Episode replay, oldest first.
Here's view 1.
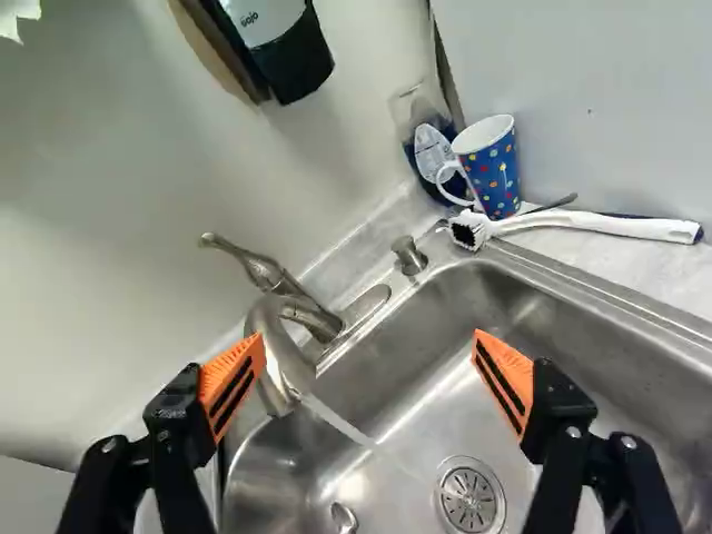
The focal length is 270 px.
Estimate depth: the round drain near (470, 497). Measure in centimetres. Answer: ~41.3 centimetres
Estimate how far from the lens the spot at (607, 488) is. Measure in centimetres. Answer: ~10.1 centimetres
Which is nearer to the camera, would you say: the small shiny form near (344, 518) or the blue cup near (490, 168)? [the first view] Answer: the blue cup
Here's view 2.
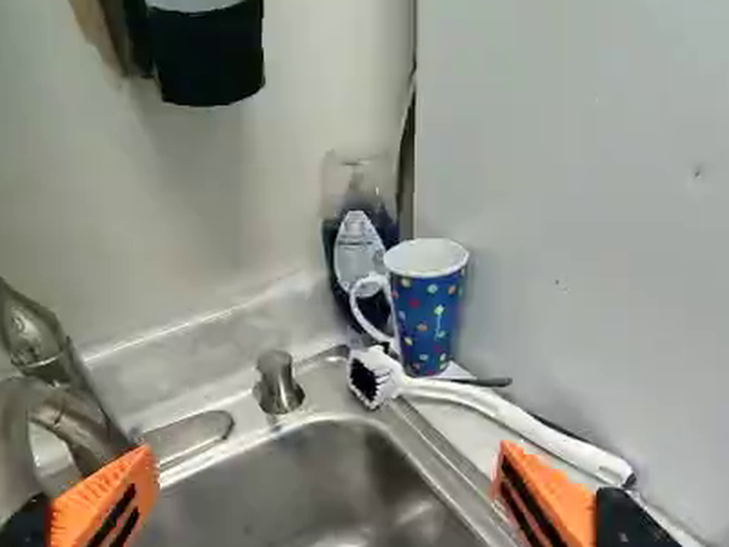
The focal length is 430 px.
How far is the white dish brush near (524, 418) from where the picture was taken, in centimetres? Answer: ~42.2 centimetres
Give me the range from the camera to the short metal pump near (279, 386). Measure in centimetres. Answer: ~46.4 centimetres
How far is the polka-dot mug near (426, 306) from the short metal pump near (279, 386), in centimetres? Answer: ~18.2 centimetres
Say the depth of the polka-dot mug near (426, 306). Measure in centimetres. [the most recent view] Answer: ~46.2 centimetres
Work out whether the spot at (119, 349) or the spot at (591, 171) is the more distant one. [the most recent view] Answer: the spot at (119, 349)
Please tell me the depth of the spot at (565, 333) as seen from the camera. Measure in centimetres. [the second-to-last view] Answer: ~36.5 centimetres
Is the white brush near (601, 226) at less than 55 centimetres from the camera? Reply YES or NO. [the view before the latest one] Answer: YES
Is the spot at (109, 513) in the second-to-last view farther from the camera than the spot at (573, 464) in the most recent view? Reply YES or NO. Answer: NO
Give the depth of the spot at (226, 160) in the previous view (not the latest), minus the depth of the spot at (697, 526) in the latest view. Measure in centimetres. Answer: 5.9 centimetres
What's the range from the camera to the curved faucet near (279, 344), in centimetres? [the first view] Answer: ~22.5 centimetres
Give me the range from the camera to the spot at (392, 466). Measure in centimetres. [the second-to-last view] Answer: ~48.5 centimetres
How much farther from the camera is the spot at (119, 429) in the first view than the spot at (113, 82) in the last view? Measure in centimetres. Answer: 7.5 centimetres
